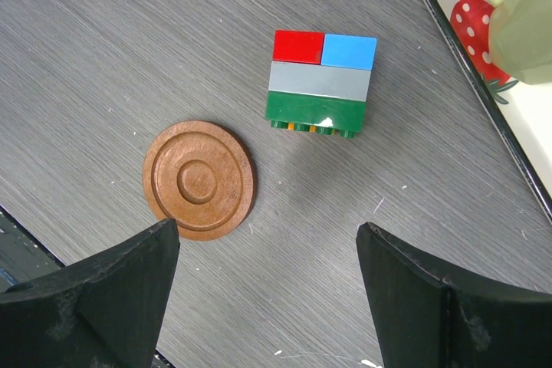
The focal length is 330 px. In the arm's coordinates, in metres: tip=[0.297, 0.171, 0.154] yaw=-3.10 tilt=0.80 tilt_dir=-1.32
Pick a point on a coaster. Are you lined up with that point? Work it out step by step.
Coaster: at (197, 169)
Spot straight below the gripper: (303, 192)
Offset right in the picture: about -0.096 m
Offset up in the picture: about 0.020 m
Picture right, in the arm's axes = (cos(yaw), sin(yaw)) = (cos(-3.10), sin(-3.10)) = (-0.999, -0.042)
Picture up, in the arm's axes = (-sin(yaw), cos(yaw)) = (0.042, -0.999)
Move = offset right * picture right + offset up * picture up = -0.096 * (-0.999, -0.042) + 0.020 * (0.042, -0.999) = (0.097, -0.016) m
Goal = tip + move = (0.297, 0.171) + (0.097, -0.016) = (0.394, 0.155) m
Length of the move = sqrt(0.097^2 + (-0.016)^2) = 0.098 m
Lined up (within 0.02 m)? 0.098 >= 0.02, so no
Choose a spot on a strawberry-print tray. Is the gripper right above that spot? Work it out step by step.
Strawberry-print tray: at (547, 115)
Spot straight below the gripper: (303, 192)
Offset right in the picture: about 0.177 m
Offset up in the picture: about 0.060 m
Picture right, in the arm's axes = (cos(yaw), sin(yaw)) = (cos(-3.10), sin(-3.10)) = (-0.999, -0.042)
Picture up, in the arm's axes = (-sin(yaw), cos(yaw)) = (0.042, -0.999)
Move = offset right * picture right + offset up * picture up = 0.177 * (-0.999, -0.042) + 0.060 * (0.042, -0.999) = (-0.174, -0.067) m
Goal = tip + move = (0.297, 0.171) + (-0.174, -0.067) = (0.123, 0.104) m
Length of the move = sqrt((-0.174)^2 + (-0.067)^2) = 0.186 m
Lined up (within 0.02 m)? 0.186 >= 0.02, so no
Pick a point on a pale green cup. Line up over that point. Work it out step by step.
Pale green cup: at (544, 31)
Spot straight below the gripper: (303, 192)
Offset right in the picture: about 0.124 m
Offset up in the picture: about 0.089 m
Picture right, in the arm's axes = (cos(yaw), sin(yaw)) = (cos(-3.10), sin(-3.10)) = (-0.999, -0.042)
Picture up, in the arm's axes = (-sin(yaw), cos(yaw)) = (0.042, -0.999)
Move = offset right * picture right + offset up * picture up = 0.124 * (-0.999, -0.042) + 0.089 * (0.042, -0.999) = (-0.120, -0.094) m
Goal = tip + move = (0.297, 0.171) + (-0.120, -0.094) = (0.177, 0.077) m
Length of the move = sqrt((-0.120)^2 + (-0.094)^2) = 0.152 m
Already lined up (within 0.02 m)? 0.152 >= 0.02, so no
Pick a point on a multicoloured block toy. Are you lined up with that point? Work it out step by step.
Multicoloured block toy: at (321, 65)
Spot straight below the gripper: (303, 192)
Offset right in the picture: about 0.019 m
Offset up in the picture: about 0.088 m
Picture right, in the arm's axes = (cos(yaw), sin(yaw)) = (cos(-3.10), sin(-3.10)) = (-0.999, -0.042)
Picture up, in the arm's axes = (-sin(yaw), cos(yaw)) = (0.042, -0.999)
Move = offset right * picture right + offset up * picture up = 0.019 * (-0.999, -0.042) + 0.088 * (0.042, -0.999) = (-0.015, -0.089) m
Goal = tip + move = (0.297, 0.171) + (-0.015, -0.089) = (0.282, 0.082) m
Length of the move = sqrt((-0.015)^2 + (-0.089)^2) = 0.090 m
Lined up (within 0.02 m)? 0.090 >= 0.02, so no
